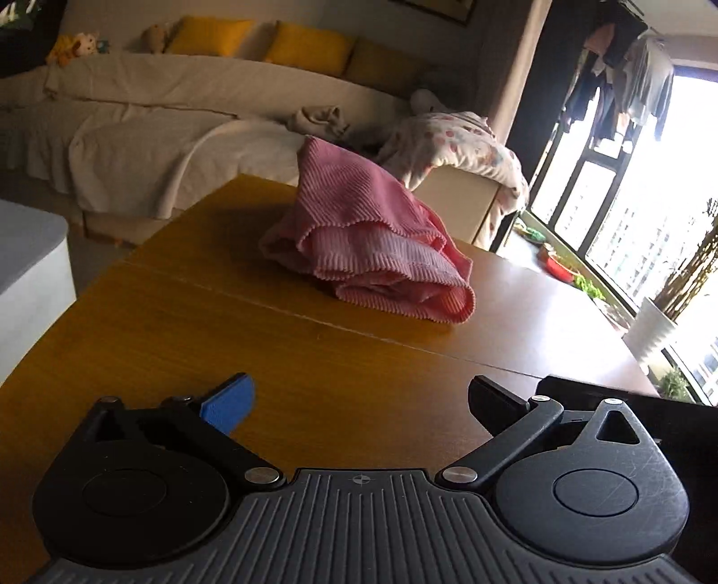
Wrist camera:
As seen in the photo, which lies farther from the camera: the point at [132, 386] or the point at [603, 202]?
The point at [603, 202], it's more distant.

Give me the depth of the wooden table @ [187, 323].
Roughly 176 mm from the viewpoint.

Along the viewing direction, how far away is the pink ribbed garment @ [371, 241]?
217 mm or so.

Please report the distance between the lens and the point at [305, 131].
1137 mm from the camera.

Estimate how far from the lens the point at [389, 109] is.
About 1246 mm.

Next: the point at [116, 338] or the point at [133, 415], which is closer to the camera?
It looks like the point at [133, 415] is nearer.

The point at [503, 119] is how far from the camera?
Depth: 990 mm.

